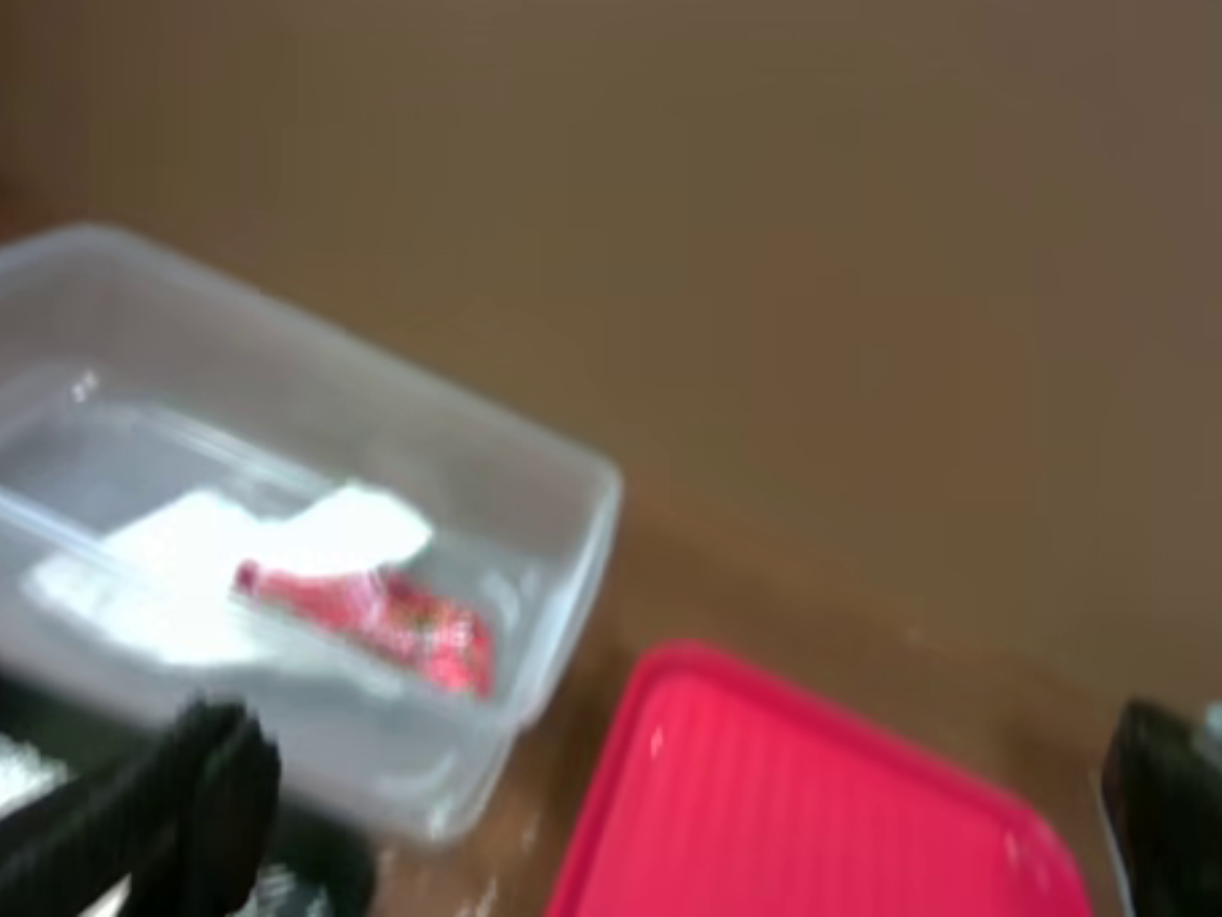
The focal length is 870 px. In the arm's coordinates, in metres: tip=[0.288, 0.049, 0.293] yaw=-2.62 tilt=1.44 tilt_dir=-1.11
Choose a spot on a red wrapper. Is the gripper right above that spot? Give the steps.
Red wrapper: at (430, 634)
Spot straight below the gripper: below the image
Offset right in the image ~ -0.015 m
Offset up in the image ~ 0.252 m
Image right, in the arm's axes = (cos(yaw), sin(yaw)) = (cos(-2.62), sin(-2.62)) = (-0.867, -0.498)
Image up, in the arm's axes = (-sin(yaw), cos(yaw)) = (0.498, -0.867)
Move = offset right * image right + offset up * image up = -0.015 * (-0.867, -0.498) + 0.252 * (0.498, -0.867) = (0.139, -0.211) m
New position = tip + move = (0.288, 0.049) + (0.139, -0.211) = (0.427, -0.162) m
Distance to move = sqrt(0.139**2 + (-0.211)**2) = 0.253 m
Lined up (within 0.02 m)? 0.253 >= 0.02, so no
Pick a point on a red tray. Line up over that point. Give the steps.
Red tray: at (770, 811)
Spot straight below the gripper: below the image
Offset right in the image ~ 0.187 m
Offset up in the image ~ 0.214 m
Image right, in the arm's axes = (cos(yaw), sin(yaw)) = (cos(-2.62), sin(-2.62)) = (-0.867, -0.498)
Image up, in the arm's axes = (-sin(yaw), cos(yaw)) = (0.498, -0.867)
Move = offset right * image right + offset up * image up = 0.187 * (-0.867, -0.498) + 0.214 * (0.498, -0.867) = (-0.056, -0.279) m
New position = tip + move = (0.288, 0.049) + (-0.056, -0.279) = (0.232, -0.230) m
Distance to move = sqrt((-0.056)**2 + (-0.279)**2) = 0.285 m
Lined up before the move (within 0.02 m)? 0.285 >= 0.02, so no
